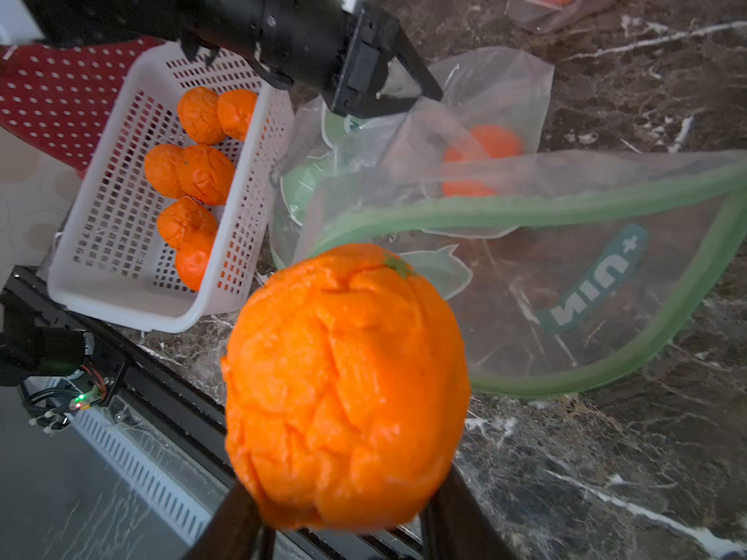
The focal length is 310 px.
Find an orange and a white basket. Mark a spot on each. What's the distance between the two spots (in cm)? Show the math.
Orange: at (204, 168), depth ~ 39.9 cm
White basket: at (114, 278), depth ~ 43.6 cm
Difference across the image ~ 19.5 cm
Depth difference = 43.6 - 39.9 = 3.7 cm
Straight-line distance = sqrt(difference across the image**2 + depth difference**2) = sqrt(19.5**2 + 3.7**2) = 19.8 cm
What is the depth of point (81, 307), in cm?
34.9
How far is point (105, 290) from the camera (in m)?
0.410
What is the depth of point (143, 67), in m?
0.446
